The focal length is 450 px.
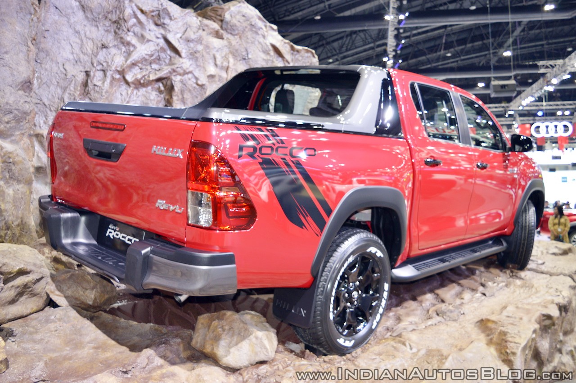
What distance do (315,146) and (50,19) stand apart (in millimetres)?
4658

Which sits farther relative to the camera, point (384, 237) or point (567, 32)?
point (567, 32)

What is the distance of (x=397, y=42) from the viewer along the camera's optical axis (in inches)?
627

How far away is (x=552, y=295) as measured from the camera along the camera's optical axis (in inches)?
148

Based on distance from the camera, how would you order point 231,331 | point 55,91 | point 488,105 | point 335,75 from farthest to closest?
point 488,105
point 55,91
point 335,75
point 231,331

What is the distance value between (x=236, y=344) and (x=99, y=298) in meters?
1.19

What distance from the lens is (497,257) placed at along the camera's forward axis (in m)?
4.74

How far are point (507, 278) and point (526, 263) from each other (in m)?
0.35

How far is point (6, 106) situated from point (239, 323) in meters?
3.53

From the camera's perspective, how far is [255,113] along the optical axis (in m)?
2.14

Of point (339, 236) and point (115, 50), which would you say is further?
point (115, 50)

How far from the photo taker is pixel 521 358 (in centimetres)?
271

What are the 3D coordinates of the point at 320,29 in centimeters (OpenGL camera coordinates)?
(96, 484, -1344)

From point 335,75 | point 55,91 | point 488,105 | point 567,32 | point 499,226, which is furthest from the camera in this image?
point 488,105

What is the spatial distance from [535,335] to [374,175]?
1.64 meters

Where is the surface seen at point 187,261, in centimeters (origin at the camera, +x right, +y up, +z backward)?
(-43, -30, -192)

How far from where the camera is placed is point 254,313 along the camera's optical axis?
108 inches

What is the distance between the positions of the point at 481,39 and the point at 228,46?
1615cm

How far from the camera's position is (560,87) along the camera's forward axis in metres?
23.8

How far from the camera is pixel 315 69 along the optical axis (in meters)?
3.02

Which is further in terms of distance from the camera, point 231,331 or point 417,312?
point 417,312

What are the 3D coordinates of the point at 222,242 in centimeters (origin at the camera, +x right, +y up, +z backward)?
(-28, -22, -194)

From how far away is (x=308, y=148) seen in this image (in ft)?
7.31
